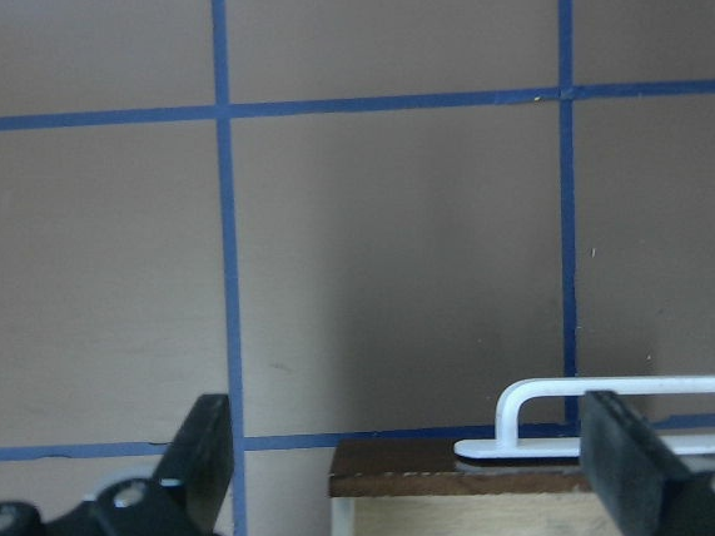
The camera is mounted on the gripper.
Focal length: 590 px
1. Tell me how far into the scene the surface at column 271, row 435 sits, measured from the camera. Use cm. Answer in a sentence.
The surface at column 271, row 435 sits 42.8 centimeters from the camera.
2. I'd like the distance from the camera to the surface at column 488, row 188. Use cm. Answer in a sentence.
The distance from the camera to the surface at column 488, row 188 is 41.7 centimeters.
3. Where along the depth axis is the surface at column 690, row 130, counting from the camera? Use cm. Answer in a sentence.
Measured from the camera, the surface at column 690, row 130 is 41.2 centimeters away.
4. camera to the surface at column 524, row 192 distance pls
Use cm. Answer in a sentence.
The camera depth at the surface at column 524, row 192 is 41.7 centimeters.
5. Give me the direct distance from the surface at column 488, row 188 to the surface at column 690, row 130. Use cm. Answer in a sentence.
The distance from the surface at column 488, row 188 to the surface at column 690, row 130 is 15.0 centimeters.
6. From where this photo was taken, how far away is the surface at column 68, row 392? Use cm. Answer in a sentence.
Seen from the camera, the surface at column 68, row 392 lies at a depth of 42.9 centimeters.
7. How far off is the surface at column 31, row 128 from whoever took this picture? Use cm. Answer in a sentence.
From where the picture was taken, the surface at column 31, row 128 is about 42.0 centimeters away.
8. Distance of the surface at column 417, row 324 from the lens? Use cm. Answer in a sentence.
The distance from the camera to the surface at column 417, row 324 is 42.2 centimeters.
